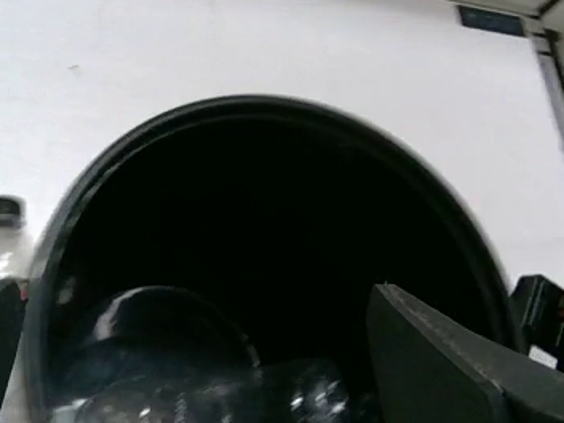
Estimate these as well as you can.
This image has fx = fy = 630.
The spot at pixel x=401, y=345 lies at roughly 12.4 cm from the camera.
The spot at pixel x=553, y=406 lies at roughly 7.9 cm from the camera.
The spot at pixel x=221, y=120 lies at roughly 30.7 cm from the camera.
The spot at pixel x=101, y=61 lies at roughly 58.6 cm from the camera.
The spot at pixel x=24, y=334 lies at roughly 22.7 cm from the camera.
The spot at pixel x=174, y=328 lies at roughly 50.0 cm from the camera.
